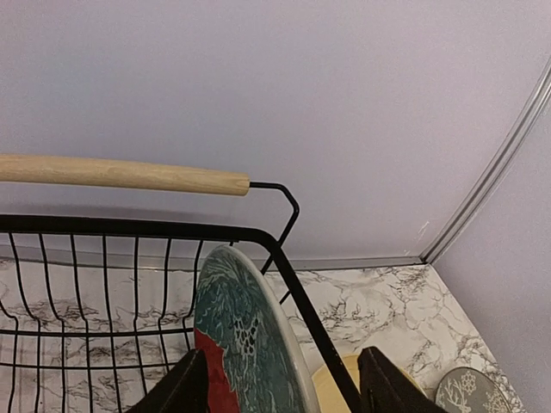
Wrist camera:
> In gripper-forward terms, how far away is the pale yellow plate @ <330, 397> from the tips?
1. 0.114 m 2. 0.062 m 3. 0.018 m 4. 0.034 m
1. 0.114 m
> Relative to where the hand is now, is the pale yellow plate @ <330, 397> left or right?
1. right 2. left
1. right
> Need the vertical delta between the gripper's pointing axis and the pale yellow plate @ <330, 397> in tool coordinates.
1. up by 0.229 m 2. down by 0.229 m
2. down by 0.229 m
